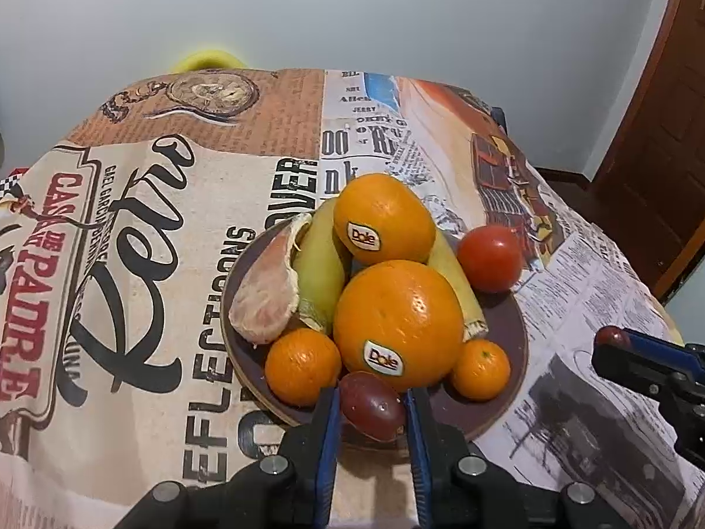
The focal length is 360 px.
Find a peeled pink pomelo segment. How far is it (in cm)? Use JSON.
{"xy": [265, 299], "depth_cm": 16.3}
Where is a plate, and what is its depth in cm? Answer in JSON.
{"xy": [473, 418], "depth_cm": 18.1}
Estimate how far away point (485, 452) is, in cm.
18.0
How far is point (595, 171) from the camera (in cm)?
182.7
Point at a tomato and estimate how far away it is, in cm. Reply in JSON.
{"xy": [489, 254], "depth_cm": 22.5}
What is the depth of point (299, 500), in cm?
6.8
